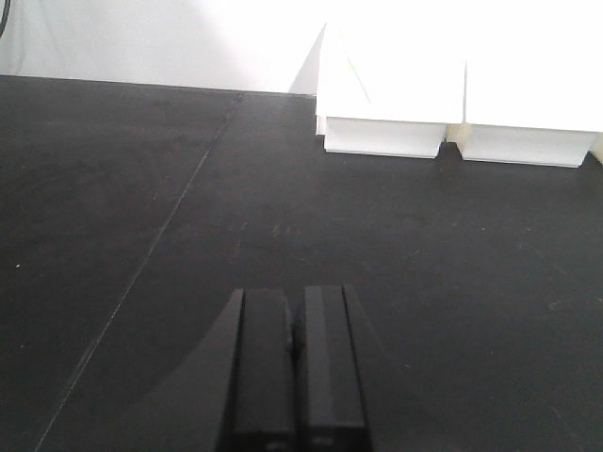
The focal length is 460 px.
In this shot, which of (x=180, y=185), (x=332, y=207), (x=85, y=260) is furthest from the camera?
(x=180, y=185)

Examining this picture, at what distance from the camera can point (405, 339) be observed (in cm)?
30.9

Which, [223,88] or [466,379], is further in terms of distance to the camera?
[223,88]

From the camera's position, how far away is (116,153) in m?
0.528

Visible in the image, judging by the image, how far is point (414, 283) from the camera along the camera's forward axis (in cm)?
35.5

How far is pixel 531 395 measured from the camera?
0.276m

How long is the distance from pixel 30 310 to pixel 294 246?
197mm

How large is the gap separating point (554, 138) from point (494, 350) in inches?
11.61

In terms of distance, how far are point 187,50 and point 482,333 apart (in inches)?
23.12

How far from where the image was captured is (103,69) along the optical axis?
741mm

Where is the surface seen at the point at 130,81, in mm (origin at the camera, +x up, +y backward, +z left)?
(196, -748, 259)

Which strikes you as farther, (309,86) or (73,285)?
(309,86)

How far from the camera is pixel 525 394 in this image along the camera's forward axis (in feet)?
0.911

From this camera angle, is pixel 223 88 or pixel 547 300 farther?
pixel 223 88

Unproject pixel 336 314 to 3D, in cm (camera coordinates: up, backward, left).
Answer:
(-2.4, -10.2, -1.0)

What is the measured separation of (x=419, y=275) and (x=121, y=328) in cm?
22.1

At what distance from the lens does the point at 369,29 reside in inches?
26.26

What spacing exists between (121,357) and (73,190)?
0.225 metres

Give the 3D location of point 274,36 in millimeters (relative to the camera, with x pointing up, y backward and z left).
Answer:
(248, -689, 26)

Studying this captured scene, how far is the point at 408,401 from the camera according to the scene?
0.243 feet

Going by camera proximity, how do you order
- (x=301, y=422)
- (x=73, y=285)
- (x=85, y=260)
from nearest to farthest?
(x=301, y=422), (x=73, y=285), (x=85, y=260)

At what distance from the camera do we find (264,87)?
729 millimetres

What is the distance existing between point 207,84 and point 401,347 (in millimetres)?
556
